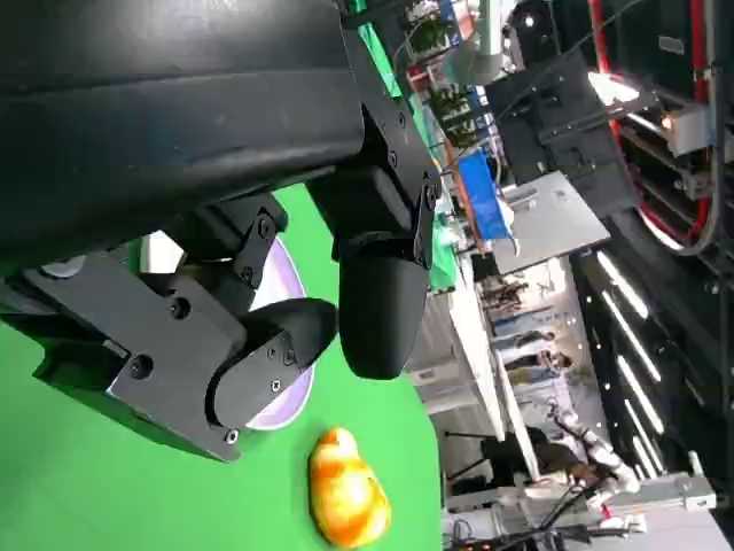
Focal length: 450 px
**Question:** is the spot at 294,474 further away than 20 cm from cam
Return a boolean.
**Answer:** True

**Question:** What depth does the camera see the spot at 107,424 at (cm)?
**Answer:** It's about 21.9 cm away.

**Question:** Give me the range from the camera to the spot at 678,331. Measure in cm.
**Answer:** Close to 477.2 cm.

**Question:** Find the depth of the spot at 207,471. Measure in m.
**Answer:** It's 0.270 m away.

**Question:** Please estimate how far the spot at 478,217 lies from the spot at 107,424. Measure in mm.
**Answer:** About 1079 mm apart.

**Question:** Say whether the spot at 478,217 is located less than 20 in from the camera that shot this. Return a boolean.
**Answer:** False

